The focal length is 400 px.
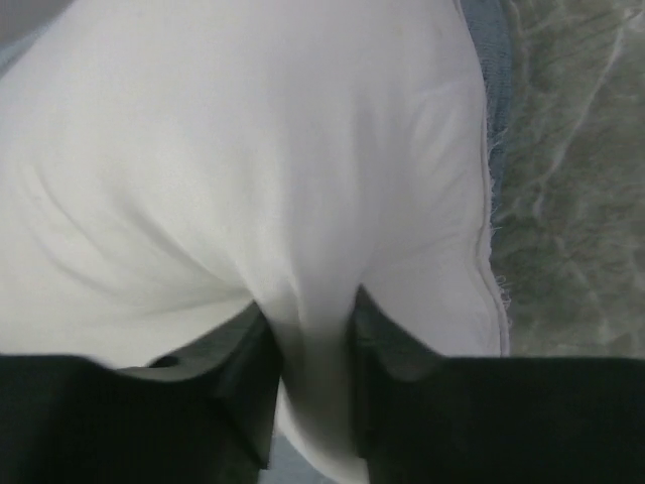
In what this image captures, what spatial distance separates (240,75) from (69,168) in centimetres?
10.9

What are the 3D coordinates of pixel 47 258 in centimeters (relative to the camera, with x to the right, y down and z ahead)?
(-15.7, 1.0, 21.7)

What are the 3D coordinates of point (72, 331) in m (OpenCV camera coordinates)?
(-0.145, 0.051, 0.219)

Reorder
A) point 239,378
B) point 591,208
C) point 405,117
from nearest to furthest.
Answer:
point 239,378 < point 405,117 < point 591,208

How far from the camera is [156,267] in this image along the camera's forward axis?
0.189 meters

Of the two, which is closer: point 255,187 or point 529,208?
point 255,187

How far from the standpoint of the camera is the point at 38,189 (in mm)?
217

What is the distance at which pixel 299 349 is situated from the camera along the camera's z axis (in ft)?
0.389

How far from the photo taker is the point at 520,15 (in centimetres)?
33.5

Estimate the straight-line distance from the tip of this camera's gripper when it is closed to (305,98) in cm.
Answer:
8.1

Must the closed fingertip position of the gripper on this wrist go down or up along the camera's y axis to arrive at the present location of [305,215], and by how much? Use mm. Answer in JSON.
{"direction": "up", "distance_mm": 27}

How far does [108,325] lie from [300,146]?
144 mm

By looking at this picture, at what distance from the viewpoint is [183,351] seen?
82 mm

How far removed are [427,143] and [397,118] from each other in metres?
0.019

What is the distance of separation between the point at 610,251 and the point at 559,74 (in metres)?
0.148

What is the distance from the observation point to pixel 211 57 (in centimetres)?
18.5

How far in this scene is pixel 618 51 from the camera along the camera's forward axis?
308 mm

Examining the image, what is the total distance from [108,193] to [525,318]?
0.298m

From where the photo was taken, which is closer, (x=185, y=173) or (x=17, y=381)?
(x=17, y=381)

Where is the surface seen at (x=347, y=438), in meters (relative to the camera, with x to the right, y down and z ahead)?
(0.005, 0.061, 0.121)

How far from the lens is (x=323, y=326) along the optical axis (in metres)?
0.119

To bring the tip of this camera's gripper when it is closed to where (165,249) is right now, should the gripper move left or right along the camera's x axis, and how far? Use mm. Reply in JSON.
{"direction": "left", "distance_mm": 71}

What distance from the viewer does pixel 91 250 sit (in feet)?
0.670

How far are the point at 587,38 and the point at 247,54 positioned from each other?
0.957 ft

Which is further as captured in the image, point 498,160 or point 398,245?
point 498,160

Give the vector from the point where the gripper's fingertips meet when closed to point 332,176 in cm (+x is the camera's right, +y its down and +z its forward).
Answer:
(0.6, -4.3, 0.6)

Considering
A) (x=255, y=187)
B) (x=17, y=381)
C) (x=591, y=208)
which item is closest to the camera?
(x=17, y=381)
